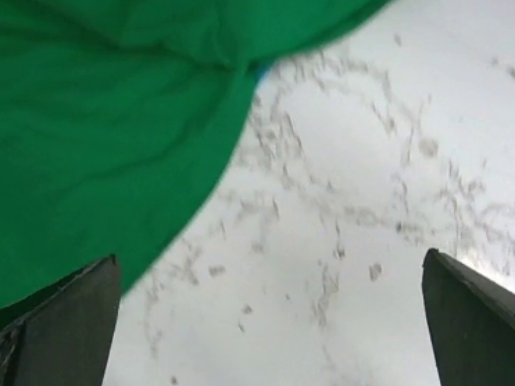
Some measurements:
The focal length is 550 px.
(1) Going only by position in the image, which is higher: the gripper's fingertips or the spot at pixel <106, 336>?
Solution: the gripper's fingertips
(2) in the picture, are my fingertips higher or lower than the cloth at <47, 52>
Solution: lower
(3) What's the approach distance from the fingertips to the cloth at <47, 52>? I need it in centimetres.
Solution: 24.9 cm
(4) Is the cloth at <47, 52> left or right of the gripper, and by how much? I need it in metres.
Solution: 0.161 m to the left
